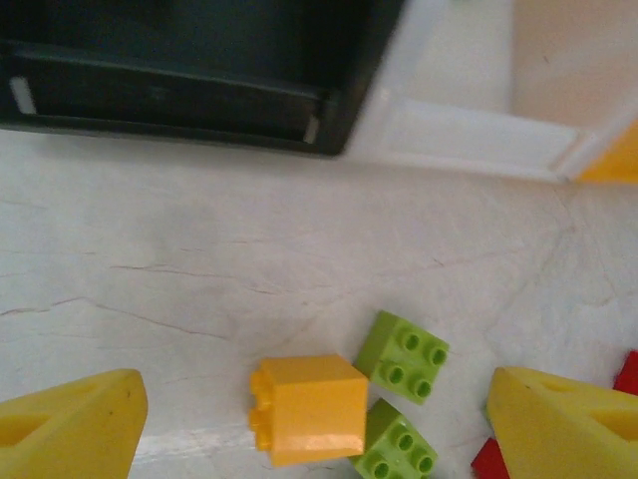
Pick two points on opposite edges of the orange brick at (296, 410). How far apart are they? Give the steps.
Actual size: about 5.0 cm
Edge pixels: (249, 413), (365, 408)
Size in pixels = sqrt((365 - 249)^2 + (413 - 408)^2) = 116 px
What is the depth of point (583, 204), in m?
0.24
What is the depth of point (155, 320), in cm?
16.1
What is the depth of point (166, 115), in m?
0.13
